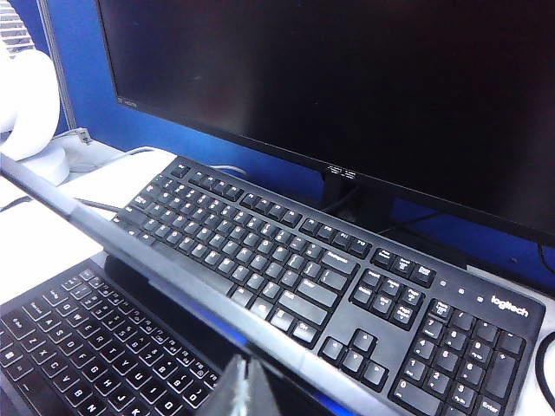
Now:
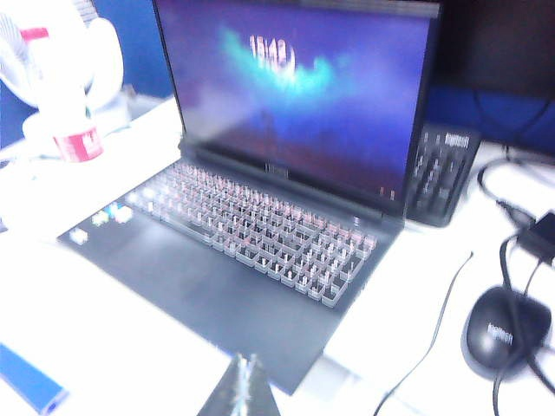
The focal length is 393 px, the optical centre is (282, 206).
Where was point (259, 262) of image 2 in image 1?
out of view
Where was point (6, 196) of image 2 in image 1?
out of view
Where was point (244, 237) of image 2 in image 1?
out of view
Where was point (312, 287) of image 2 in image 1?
out of view
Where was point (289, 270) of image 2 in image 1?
out of view
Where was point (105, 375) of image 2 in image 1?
out of view
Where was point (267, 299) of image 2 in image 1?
out of view
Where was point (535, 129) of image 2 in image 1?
out of view
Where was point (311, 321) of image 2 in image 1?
out of view
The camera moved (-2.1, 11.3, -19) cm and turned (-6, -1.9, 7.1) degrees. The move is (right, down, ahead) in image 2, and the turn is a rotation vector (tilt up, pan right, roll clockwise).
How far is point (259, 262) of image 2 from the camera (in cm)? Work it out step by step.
Same point in image 1: out of view, so can't triangulate
Depth ≈ 43.7 cm
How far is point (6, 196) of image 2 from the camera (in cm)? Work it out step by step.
Same point in image 1: out of view, so can't triangulate
Depth ≈ 59.2 cm
